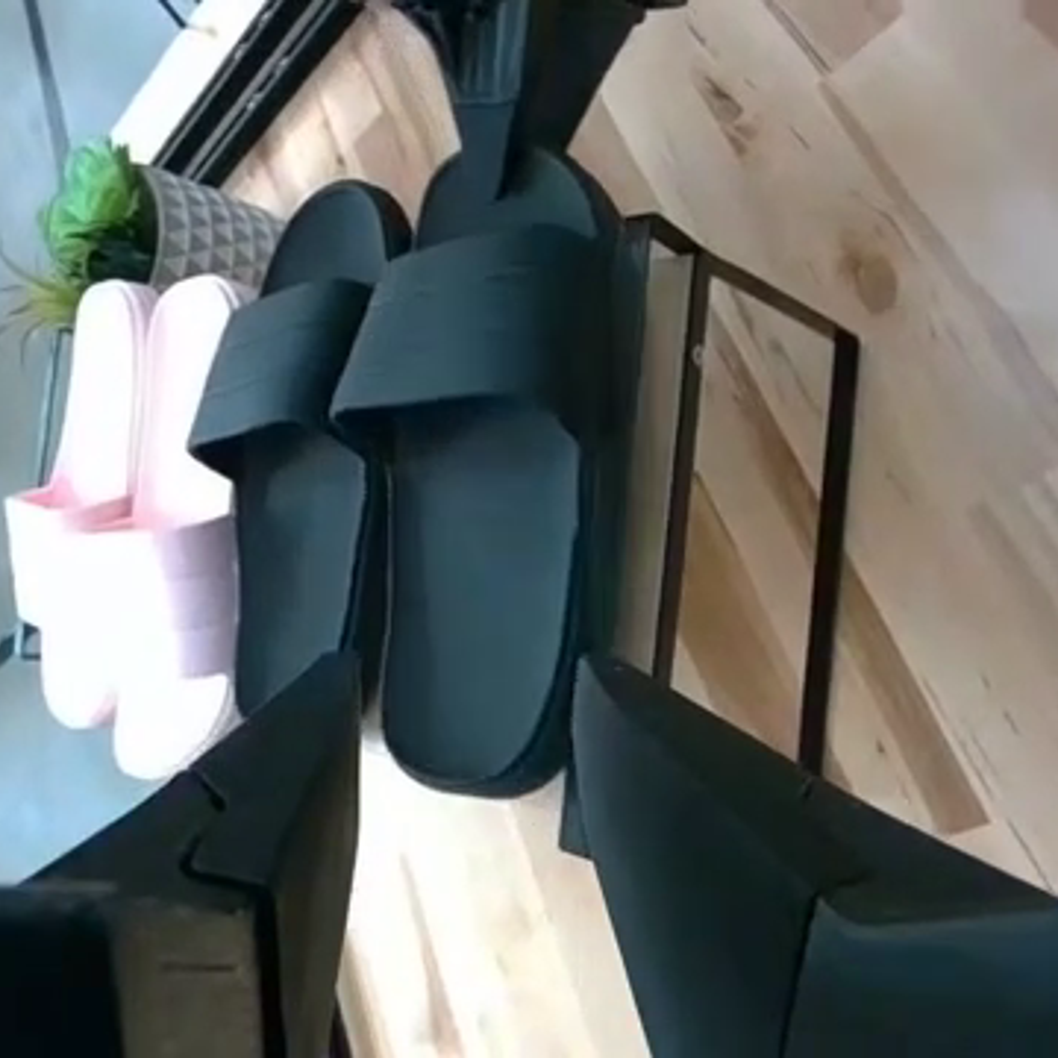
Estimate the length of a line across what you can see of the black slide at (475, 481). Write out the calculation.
True size ≈ 20.6 cm
Edge pixels: (445, 788), (504, 197)
Size in pixels = √((504 - 445)² + (788 - 197)²) = 594 px
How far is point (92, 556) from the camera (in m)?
0.46
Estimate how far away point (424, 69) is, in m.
0.63
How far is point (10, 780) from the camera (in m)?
2.85
